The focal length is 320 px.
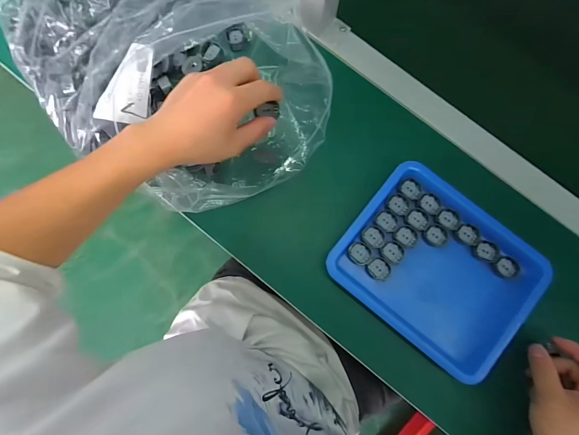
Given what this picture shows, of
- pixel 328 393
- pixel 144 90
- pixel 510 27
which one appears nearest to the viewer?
pixel 144 90

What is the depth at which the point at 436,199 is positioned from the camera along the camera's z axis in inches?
15.64

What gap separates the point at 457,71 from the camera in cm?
71.1

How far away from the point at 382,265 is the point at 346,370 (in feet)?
0.74

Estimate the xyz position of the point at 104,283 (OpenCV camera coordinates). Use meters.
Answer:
(-0.604, 0.214, 1.043)

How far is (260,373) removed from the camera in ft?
1.08

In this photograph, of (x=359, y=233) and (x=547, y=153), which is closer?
(x=359, y=233)

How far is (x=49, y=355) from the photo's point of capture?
216 millimetres

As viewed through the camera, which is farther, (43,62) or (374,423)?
(374,423)

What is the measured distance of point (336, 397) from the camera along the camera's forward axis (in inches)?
18.54

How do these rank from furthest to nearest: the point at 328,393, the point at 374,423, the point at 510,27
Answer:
the point at 374,423
the point at 510,27
the point at 328,393

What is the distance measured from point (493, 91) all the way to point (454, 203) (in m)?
0.36

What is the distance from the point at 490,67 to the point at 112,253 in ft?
3.74

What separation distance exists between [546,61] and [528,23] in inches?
4.45

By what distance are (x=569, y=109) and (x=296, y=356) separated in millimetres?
486

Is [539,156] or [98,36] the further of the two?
[539,156]

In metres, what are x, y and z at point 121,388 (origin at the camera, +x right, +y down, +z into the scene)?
(-0.107, 0.109, 0.203)

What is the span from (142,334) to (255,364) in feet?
2.79

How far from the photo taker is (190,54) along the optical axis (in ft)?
1.38

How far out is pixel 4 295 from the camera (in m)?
0.25

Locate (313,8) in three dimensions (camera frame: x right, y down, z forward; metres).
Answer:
(0.030, -0.256, 0.391)

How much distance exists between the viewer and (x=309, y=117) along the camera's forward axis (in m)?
0.41

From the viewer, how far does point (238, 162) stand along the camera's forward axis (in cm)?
42.1
